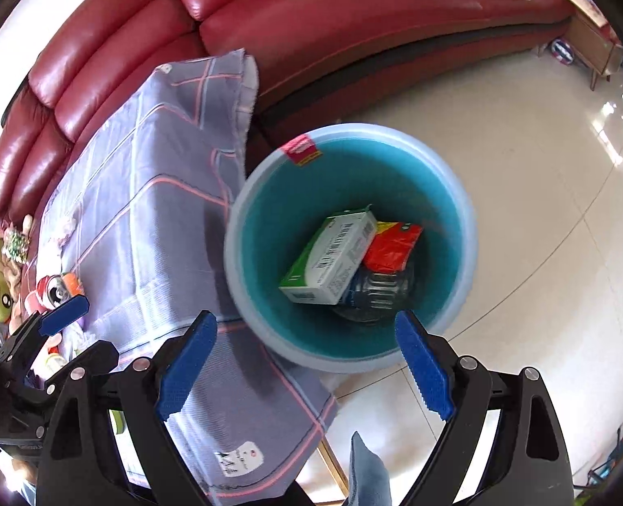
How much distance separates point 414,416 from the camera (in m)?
0.498

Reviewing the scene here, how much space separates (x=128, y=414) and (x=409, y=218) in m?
0.339

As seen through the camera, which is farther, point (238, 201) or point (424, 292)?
point (424, 292)

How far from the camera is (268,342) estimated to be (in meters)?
0.205

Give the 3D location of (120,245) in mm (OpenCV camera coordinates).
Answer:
(-211, -7, 219)

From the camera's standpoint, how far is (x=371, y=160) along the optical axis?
0.256 m

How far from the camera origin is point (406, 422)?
49.9cm

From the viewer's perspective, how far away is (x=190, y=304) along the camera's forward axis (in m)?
0.193

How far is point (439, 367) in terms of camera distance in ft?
0.228

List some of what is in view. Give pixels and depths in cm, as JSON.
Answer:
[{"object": "bin", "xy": [467, 269], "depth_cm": 17.4}, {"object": "green-white box", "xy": [330, 261], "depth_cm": 28.4}]

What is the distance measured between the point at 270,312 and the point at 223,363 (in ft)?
0.230

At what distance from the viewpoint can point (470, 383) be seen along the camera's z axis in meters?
0.059

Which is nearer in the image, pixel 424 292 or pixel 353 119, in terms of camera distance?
pixel 424 292

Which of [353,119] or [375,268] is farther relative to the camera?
[353,119]

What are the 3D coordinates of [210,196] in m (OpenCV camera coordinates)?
(-0.127, -0.070, 0.292)

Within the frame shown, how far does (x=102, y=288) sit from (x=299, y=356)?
9.55 inches

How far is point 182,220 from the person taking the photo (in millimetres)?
230

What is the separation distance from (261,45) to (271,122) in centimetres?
19.3
